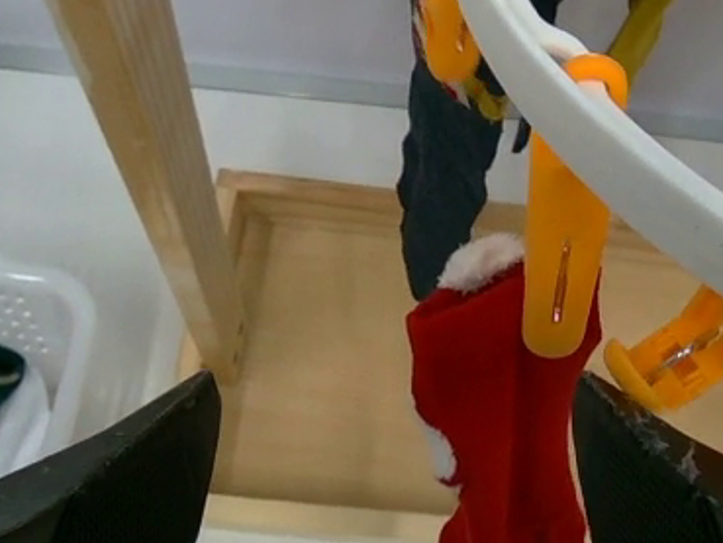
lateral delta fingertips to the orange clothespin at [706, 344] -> Right by 5.7 cm.
